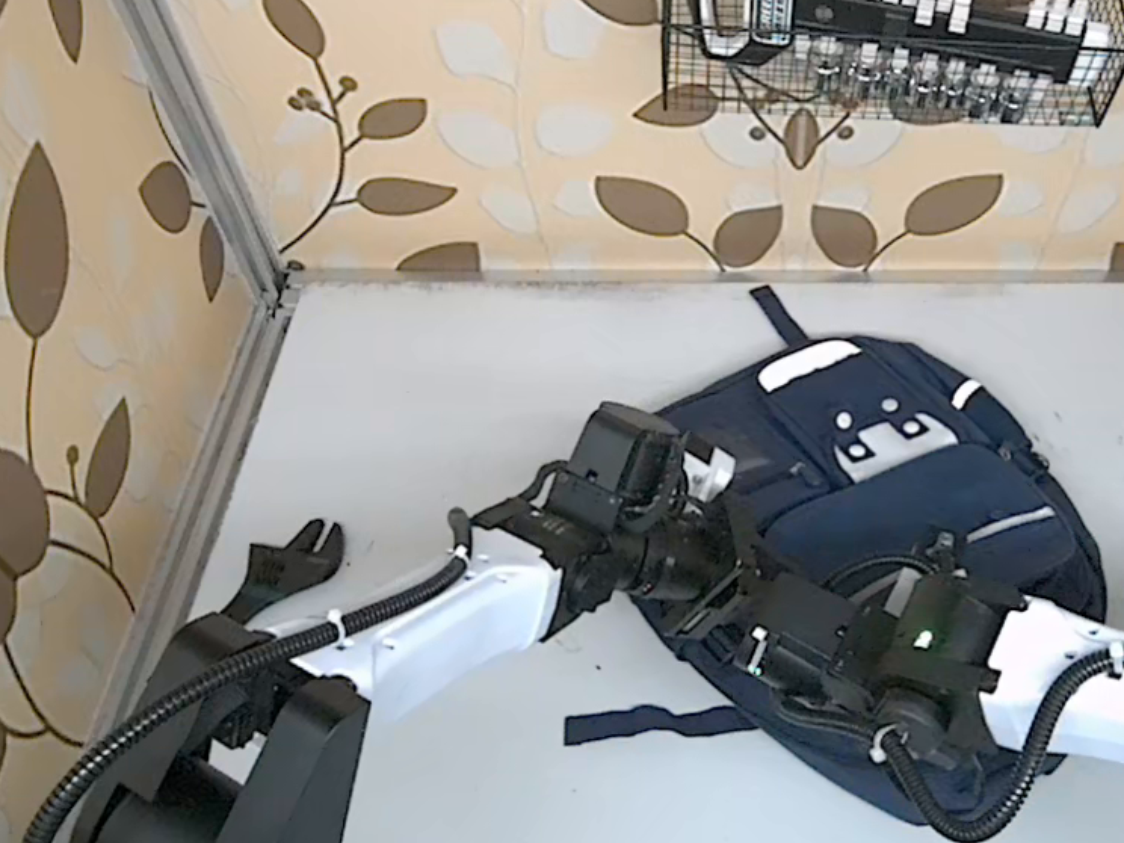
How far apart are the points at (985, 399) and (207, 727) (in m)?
0.76
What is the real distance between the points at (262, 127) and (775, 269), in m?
0.56
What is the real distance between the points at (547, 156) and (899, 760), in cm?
79.0
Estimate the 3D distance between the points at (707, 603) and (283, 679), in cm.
34.0
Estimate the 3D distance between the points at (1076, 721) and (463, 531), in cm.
33.5
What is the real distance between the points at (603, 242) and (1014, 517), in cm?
56.4
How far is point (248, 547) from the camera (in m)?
1.01
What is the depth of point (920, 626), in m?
0.57
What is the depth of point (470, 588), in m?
0.59
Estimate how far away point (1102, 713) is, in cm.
50.7
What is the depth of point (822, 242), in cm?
123.7
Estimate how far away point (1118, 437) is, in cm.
109.3
